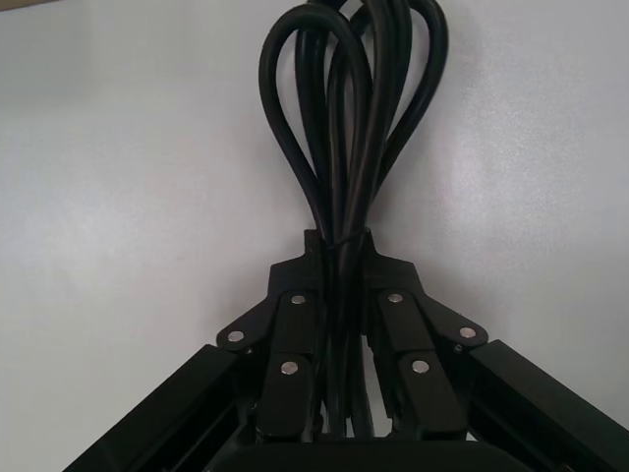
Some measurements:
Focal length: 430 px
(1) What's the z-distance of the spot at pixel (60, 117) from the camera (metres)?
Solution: About 0.178 m
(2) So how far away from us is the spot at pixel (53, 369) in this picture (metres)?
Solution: About 0.196 m
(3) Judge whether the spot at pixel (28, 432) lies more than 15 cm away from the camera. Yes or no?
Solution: Yes
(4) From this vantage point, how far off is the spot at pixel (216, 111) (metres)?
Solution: About 0.174 m
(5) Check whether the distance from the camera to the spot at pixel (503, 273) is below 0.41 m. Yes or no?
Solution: Yes
